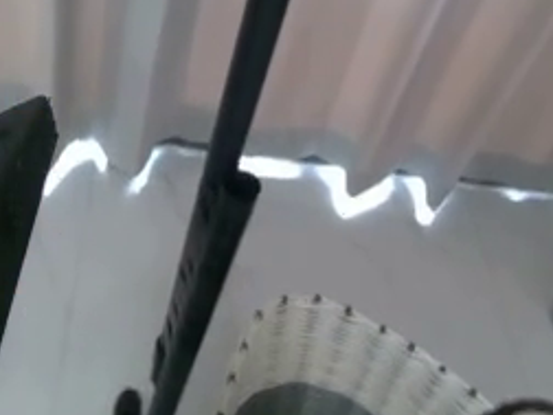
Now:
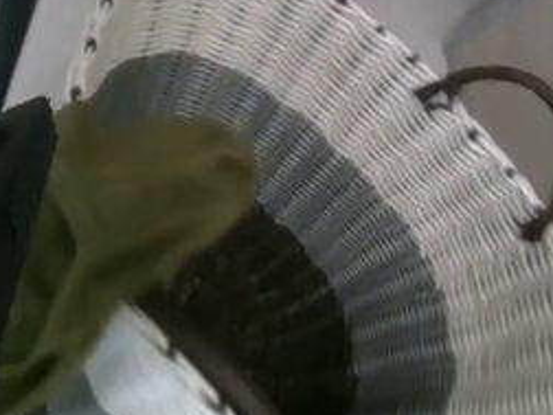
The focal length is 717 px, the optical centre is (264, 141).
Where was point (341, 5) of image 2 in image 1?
[410, 351]
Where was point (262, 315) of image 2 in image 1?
out of view
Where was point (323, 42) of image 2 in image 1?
[402, 377]
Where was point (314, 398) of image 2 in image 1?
out of view
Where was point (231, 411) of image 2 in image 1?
out of view
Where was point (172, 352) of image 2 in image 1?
out of view
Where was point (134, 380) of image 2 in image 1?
out of view
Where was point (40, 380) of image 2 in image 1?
out of view
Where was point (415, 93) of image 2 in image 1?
out of view
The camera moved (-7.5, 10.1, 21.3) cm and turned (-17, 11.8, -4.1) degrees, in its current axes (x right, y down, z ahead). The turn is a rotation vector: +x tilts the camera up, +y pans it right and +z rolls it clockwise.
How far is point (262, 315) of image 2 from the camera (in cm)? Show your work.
In image 1: out of view, so can't triangulate
Depth ≈ 78.4 cm
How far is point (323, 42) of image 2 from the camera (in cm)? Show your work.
In image 1: (402, 377)
Lens distortion: small
Corrected for the turn = (402, 377) rotated by (17, -11.8, 4.1) degrees = (240, 157)
Parallax in y = 157 - 42 = 115 px
Pixels from centre = 157 - 141 = 16 px
Depth = (focal length * move down - pixels from centre * move ahead) / parallax = (717 * 10.1 - 16 * 21.3) / 115 = (7241.7 - 340.8) / 115 = 6900.9 / 115 = 60.0 cm
